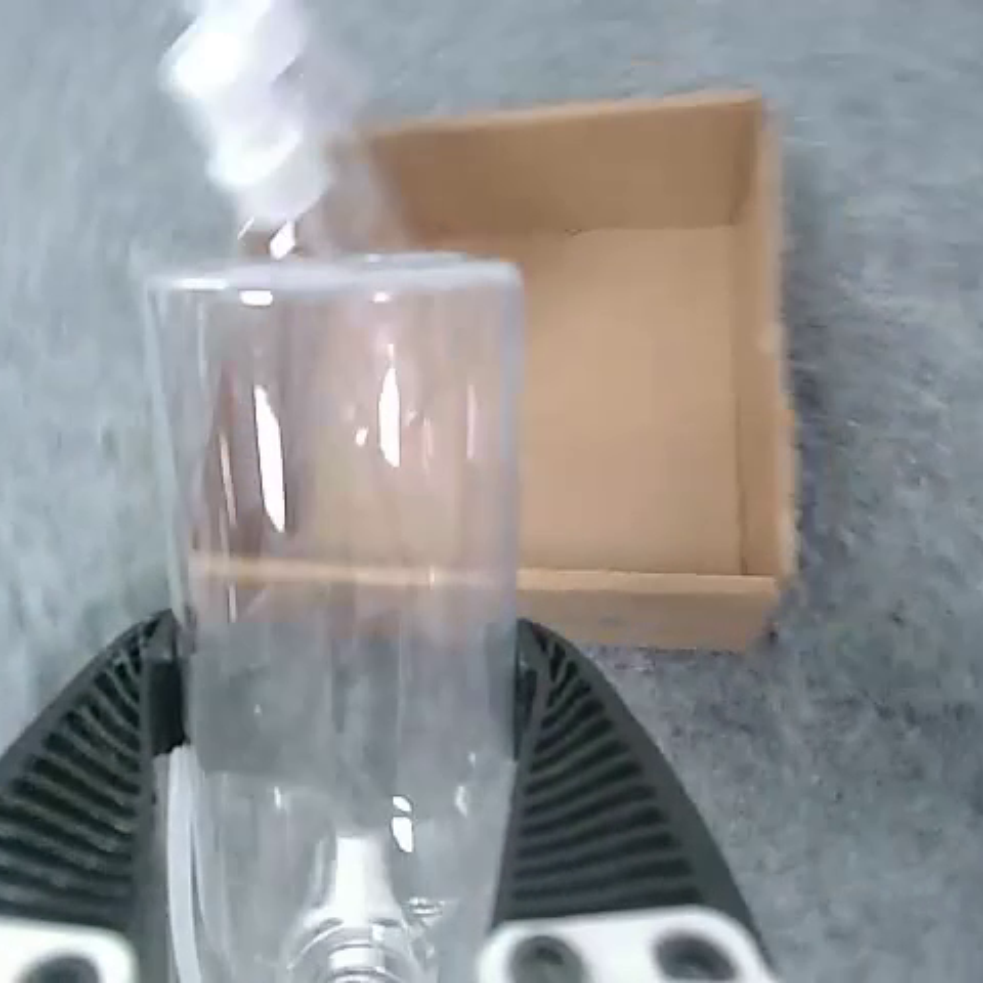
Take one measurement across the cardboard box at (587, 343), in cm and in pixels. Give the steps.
Real size ≈ 17.0 cm
Opposite edges: (570, 103), (609, 642)
Size in pixels = √((609 - 570)² + (642 - 103)²) = 540 px
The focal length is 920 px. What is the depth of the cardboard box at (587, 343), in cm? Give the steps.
Depth = focal length · real size / size in pixels = 920 · 17.0 / 540 = 29.0 cm
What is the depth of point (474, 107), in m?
0.39
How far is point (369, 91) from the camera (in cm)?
41.7
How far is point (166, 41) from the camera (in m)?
0.48
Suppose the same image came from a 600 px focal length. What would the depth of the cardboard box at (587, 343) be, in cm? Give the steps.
Depth = focal length · real size / size in pixels = 600 · 17.0 / 540 = 18.9 cm
